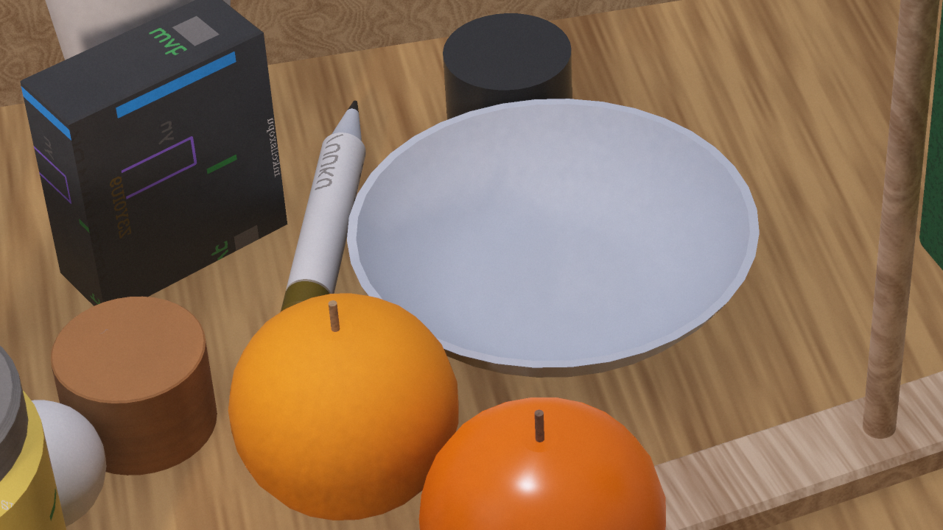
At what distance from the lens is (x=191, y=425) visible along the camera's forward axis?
0.752m

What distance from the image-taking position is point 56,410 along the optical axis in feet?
2.375

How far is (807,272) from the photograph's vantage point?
81.1cm

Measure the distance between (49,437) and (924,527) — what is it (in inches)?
10.27

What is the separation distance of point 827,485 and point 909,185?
10.4cm

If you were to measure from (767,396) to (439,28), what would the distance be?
0.538m

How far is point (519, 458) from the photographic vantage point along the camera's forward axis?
0.664 metres

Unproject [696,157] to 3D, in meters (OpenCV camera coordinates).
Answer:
(0.076, -0.036, 0.818)

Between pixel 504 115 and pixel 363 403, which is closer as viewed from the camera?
pixel 363 403

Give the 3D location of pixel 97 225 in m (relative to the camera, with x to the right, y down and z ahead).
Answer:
(-0.121, -0.013, 0.784)

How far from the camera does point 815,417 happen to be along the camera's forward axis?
2.439 ft

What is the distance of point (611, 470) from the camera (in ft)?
2.183

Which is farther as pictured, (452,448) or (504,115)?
(504,115)

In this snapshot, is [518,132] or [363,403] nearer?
[363,403]

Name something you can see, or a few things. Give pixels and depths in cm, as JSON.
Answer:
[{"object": "marker", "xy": [328, 213], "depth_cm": 82.1}, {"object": "bowl", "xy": [555, 235], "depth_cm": 82.5}]

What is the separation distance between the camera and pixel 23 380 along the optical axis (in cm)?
78.8

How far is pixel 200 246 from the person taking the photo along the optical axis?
0.819m

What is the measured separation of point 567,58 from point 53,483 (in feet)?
0.919
